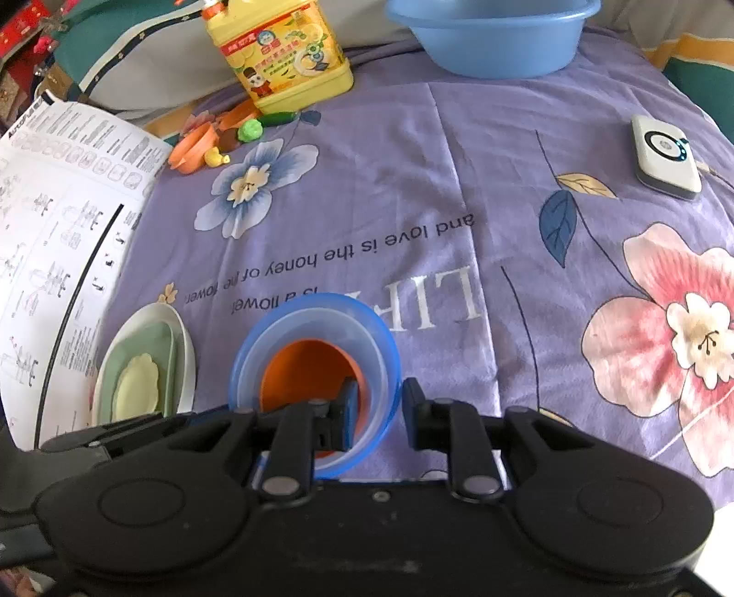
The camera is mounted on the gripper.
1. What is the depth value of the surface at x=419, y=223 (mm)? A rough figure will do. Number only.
253
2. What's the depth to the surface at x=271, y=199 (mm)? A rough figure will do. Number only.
336
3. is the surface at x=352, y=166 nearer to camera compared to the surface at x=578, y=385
no
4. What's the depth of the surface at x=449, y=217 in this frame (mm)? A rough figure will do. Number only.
246
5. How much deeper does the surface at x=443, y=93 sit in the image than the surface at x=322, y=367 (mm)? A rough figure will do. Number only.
164
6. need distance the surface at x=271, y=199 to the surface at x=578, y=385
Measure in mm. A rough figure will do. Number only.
323
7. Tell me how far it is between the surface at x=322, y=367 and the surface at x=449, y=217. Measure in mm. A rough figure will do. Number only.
148
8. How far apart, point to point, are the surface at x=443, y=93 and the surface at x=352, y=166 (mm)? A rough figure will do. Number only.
144
